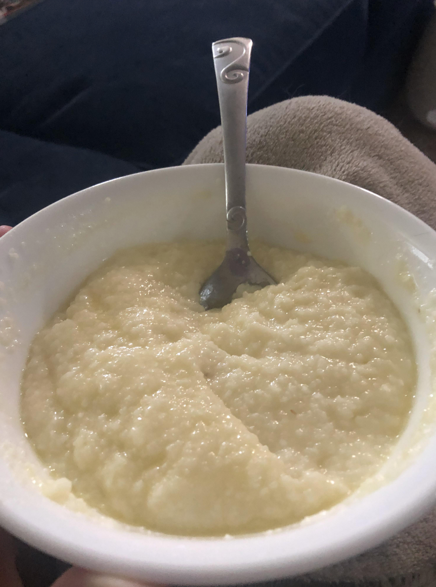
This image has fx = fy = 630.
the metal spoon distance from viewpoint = 281 mm.
